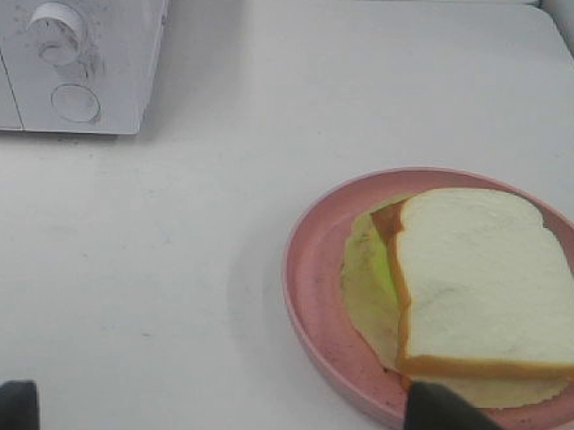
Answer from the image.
1. Tell me the width of the round button located at 75,100 in the real world. Reply in plain English.
For the round button located at 75,100, the width is 3.5 cm.
2. Is the sandwich located at 461,295's width under 7 cm? Return a boolean.
False
3. How far off is the sandwich located at 461,295 from whoever took this picture? Reply in plain English.
The sandwich located at 461,295 lies at roughly 37.8 cm from the camera.
